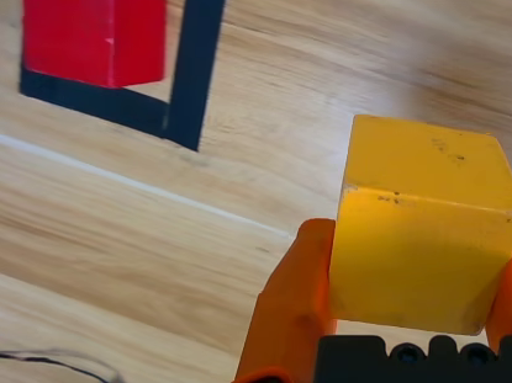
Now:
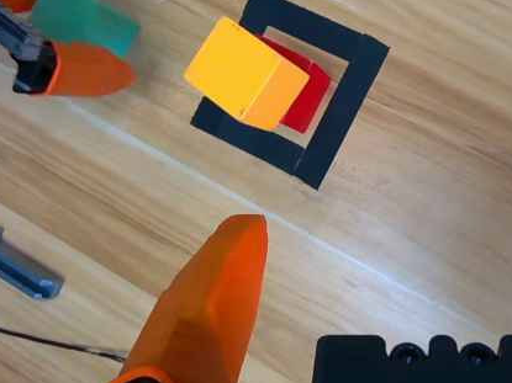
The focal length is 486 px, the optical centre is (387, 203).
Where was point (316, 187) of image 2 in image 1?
[195, 149]
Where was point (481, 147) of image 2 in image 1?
[383, 66]
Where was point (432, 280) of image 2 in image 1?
hidden
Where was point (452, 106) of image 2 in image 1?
[335, 16]
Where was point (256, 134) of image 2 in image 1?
[103, 95]
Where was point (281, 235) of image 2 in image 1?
[173, 211]
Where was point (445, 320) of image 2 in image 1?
hidden
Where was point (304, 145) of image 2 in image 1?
[165, 99]
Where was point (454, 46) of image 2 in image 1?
out of view
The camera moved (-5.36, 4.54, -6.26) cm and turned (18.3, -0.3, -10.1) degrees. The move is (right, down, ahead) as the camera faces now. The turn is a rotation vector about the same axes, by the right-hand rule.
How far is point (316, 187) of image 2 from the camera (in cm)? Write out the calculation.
Match in image 1: (195, 149)
Lens distortion: small
With the camera's turn undone = (195, 149) rotated by (-18.3, 0.3, 10.1) degrees = (196, 272)
Disparity in x = 196 - 316 = -120 px
Pixels from centre = 196 - 387 = -191 px
Depth = (focal length * move right - pixels from centre * move ahead) / disparity = (486 * (-5.36) - (-191) * (-6.26)) / (-120) = (-2604.96 - 1195.66) / (-120) = -3800.62 / (-120) = 31.7 cm
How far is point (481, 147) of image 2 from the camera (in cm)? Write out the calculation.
Match in image 1: (383, 66)
Lens distortion: small
With the camera's turn undone = (383, 66) rotated by (-18.3, 0.3, 10.1) degrees = (395, 226)
Disparity in x = 395 - 481 = -86 px
Pixels from centre = 395 - 387 = 8 px
Depth = (focal length * move right - pixels from centre * move ahead) / disparity = (486 * (-5.36) - 8 * (-6.26)) / (-86) = (-2604.96 - (-50.08)) / (-86) = -2554.88 / (-86) = 29.7 cm
